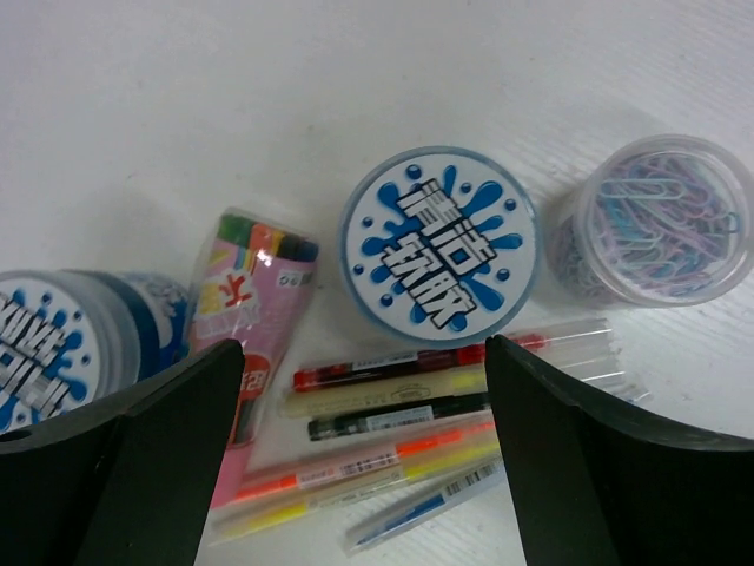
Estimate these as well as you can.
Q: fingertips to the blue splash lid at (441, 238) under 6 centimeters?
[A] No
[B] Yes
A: B
